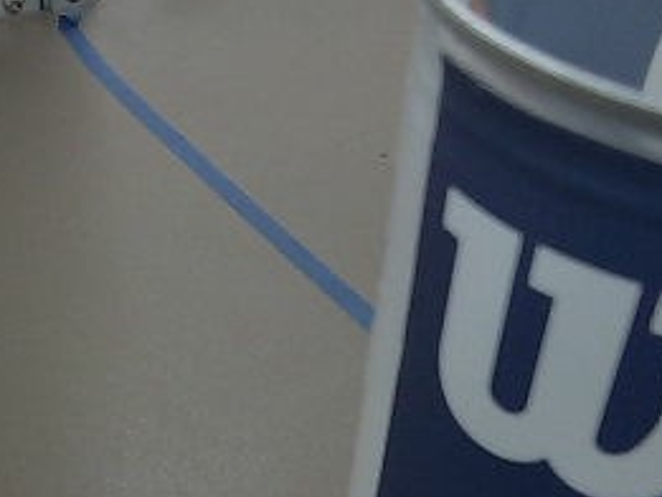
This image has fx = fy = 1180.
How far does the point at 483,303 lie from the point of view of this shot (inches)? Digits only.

5

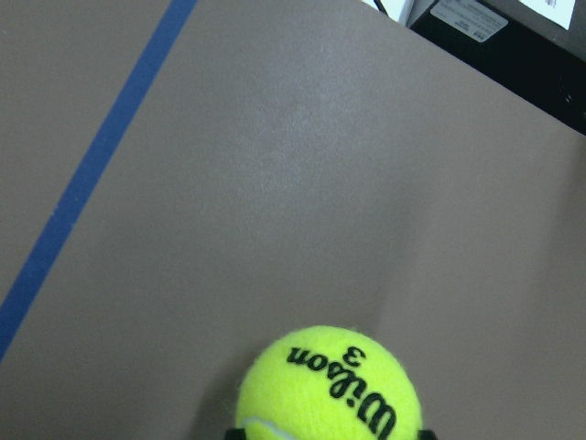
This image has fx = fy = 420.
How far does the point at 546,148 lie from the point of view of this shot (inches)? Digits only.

10

